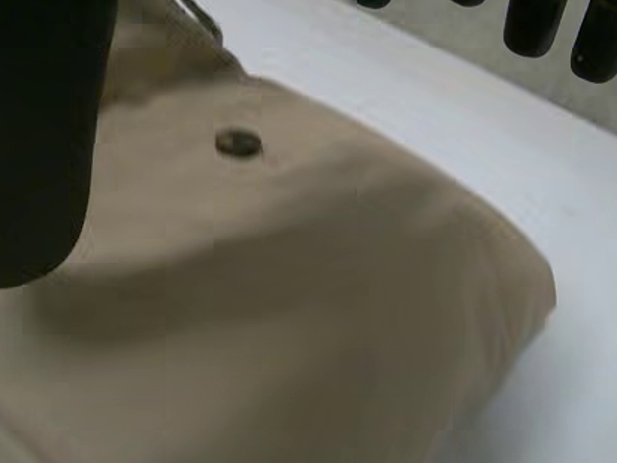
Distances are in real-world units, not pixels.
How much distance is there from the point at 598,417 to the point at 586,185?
0.258 m

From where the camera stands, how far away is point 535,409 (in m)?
0.249

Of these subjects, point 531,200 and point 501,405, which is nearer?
point 501,405

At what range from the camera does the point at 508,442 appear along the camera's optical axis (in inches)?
9.18

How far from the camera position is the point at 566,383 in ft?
0.873

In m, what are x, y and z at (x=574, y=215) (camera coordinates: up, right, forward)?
(0.011, 0.193, 0.413)

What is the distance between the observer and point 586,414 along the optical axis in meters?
0.252

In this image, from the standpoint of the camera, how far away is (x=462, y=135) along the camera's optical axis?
50.7 centimetres

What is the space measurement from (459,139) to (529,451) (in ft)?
1.039

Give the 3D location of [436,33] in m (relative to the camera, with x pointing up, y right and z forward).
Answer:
(0.240, 0.156, 0.697)

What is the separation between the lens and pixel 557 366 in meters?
0.274

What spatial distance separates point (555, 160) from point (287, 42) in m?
0.288

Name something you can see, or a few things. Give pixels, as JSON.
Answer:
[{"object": "button", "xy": [235, 142]}]

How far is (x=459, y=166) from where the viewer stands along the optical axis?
0.457 metres

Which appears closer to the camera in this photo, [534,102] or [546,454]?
[546,454]

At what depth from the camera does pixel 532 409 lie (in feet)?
0.818

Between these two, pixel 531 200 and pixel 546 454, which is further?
pixel 531 200

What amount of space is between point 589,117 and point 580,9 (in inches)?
4.35
